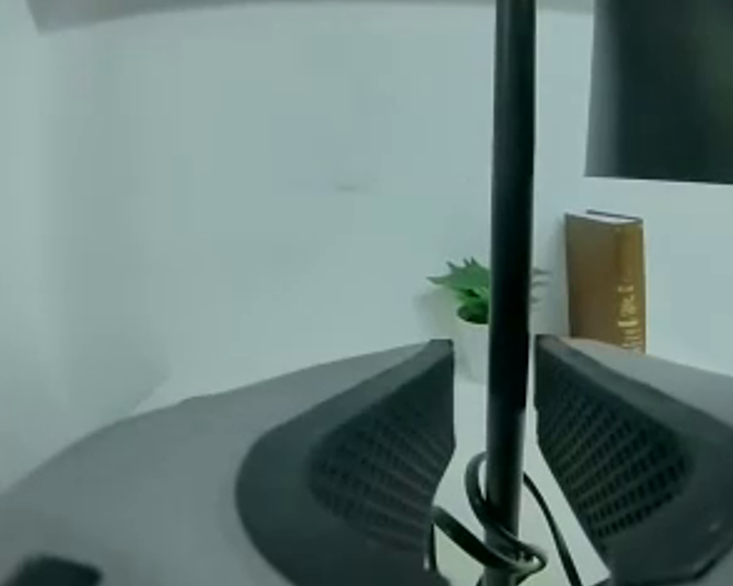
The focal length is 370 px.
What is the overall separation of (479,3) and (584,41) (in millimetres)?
196

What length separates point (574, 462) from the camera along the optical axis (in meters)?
0.09

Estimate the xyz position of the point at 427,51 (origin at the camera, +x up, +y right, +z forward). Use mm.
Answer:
(353, 76, 475)

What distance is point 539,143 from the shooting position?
0.51 meters

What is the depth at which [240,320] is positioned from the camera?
23.74 inches

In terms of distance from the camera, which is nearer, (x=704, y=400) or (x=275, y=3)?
(x=704, y=400)

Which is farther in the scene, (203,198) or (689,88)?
(203,198)

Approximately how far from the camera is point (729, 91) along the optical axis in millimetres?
48

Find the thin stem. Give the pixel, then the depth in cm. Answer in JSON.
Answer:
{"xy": [512, 91], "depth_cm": 8.9}

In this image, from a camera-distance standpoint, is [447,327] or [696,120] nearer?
[696,120]

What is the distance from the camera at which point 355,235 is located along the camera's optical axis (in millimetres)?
559

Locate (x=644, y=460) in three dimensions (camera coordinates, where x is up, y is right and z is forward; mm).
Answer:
(-37, 50, 64)

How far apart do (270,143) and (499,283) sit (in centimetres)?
50.3

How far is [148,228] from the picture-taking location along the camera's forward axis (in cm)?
57.4

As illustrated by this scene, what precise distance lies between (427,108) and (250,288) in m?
0.37

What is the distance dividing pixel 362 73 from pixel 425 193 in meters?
0.20

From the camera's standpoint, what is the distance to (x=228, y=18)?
0.48 metres

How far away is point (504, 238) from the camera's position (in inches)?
4.12
